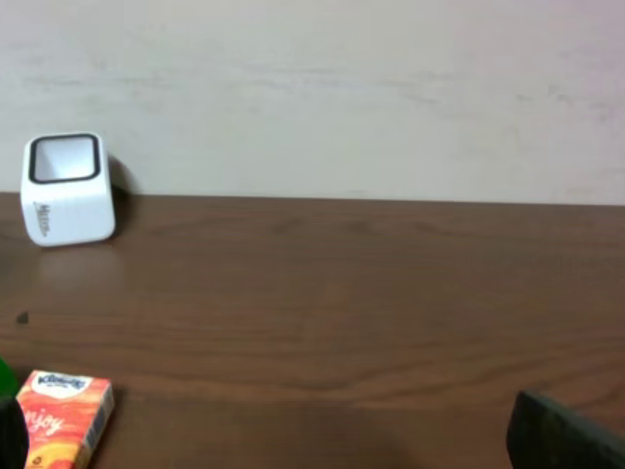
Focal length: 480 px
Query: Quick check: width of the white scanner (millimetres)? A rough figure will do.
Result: 84 mm.
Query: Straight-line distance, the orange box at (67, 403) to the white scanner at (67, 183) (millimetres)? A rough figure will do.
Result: 272 mm.
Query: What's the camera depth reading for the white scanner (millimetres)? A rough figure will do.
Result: 482 mm.
